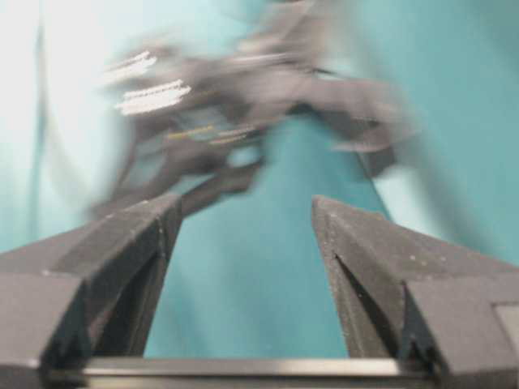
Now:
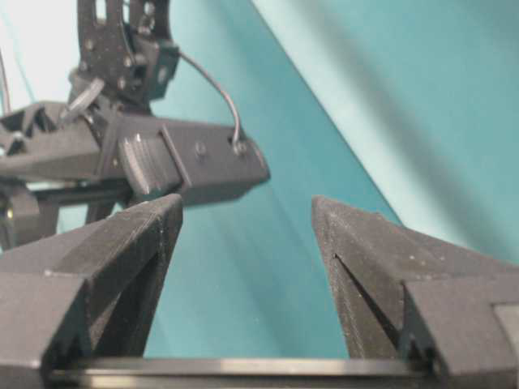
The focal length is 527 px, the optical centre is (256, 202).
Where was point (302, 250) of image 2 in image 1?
[311, 268]
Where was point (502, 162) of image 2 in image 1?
[518, 200]
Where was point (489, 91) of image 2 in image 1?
[511, 128]
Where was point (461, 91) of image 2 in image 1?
[482, 126]
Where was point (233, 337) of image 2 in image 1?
[236, 350]
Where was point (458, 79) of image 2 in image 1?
[481, 114]
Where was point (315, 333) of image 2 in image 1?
[317, 353]
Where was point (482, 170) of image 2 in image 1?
[498, 206]
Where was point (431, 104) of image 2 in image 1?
[451, 136]
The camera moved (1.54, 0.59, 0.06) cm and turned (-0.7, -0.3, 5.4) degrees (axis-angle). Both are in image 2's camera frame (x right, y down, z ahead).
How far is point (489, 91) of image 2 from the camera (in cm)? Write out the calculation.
Match in image 1: (511, 128)
Lens distortion: small
With the camera's turn undone = (511, 128) rotated by (0.7, 0.3, -5.4) degrees = (506, 97)
Disparity in x = 506 - 489 = 17 px
Pixels from centre = 506 - 256 = 250 px
Depth = (focal length * move right - pixels from centre * move ahead) / disparity = (527 * 1.54 - 250 * 0.06) / 17 = (811.58 - 15) / 17 = 796.58 / 17 = 46.9 cm
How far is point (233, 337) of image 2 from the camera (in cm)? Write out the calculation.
Match in image 1: (236, 350)
Lens distortion: small
With the camera's turn undone = (236, 350) rotated by (0.7, 0.3, -5.4) degrees = (252, 344)
Disparity in x = 252 - 233 = 19 px
Pixels from centre = 252 - 256 = -4 px
Depth = (focal length * move right - pixels from centre * move ahead) / disparity = (527 * 1.54 - (-4) * 0.06) / 19 = (811.58 - (-0.24)) / 19 = 811.82 / 19 = 42.7 cm
